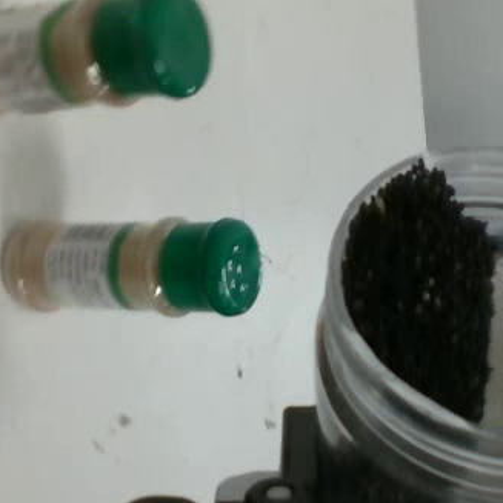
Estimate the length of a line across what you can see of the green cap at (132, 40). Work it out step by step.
True size ~ 3.8 cm
Opposite edges: (91, 40), (208, 40)
Apparent size = 208 - 91 = 117 px
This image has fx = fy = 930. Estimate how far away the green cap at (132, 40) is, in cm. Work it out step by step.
Distance from the camera = focal length * true size / apparent size = 930 * 3.8 / 117 = 30.2 cm
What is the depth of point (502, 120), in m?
1.076
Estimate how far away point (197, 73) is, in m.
0.312
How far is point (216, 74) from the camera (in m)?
0.490
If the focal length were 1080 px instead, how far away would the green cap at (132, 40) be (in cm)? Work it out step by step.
Distance from the camera = focal length * true size / apparent size = 1080 * 3.8 / 117 = 35.1 cm
